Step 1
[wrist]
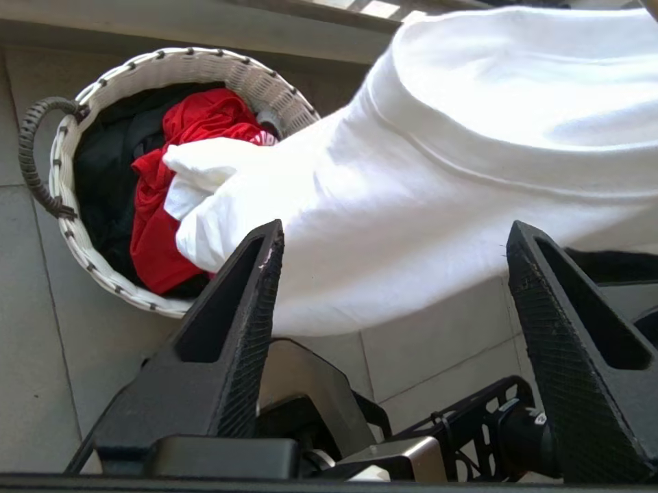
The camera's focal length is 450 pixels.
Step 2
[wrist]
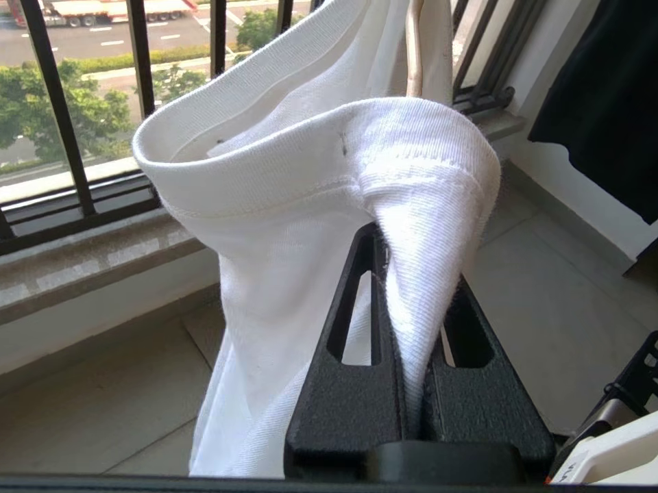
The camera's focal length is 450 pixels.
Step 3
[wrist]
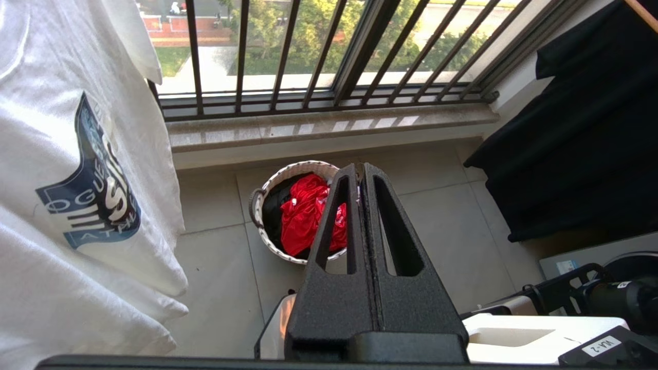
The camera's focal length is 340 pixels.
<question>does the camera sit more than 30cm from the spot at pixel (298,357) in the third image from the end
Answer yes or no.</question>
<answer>Yes.</answer>
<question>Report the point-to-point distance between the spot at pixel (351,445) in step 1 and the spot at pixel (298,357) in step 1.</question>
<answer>~16.1cm.</answer>
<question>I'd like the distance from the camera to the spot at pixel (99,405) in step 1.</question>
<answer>~79.0cm.</answer>
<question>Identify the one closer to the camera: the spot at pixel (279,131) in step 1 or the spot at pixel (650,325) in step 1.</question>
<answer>The spot at pixel (279,131) in step 1.</answer>
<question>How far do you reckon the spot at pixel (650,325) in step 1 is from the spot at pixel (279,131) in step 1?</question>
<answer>~116.0cm.</answer>
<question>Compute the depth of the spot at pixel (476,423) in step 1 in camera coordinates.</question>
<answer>~61.5cm.</answer>
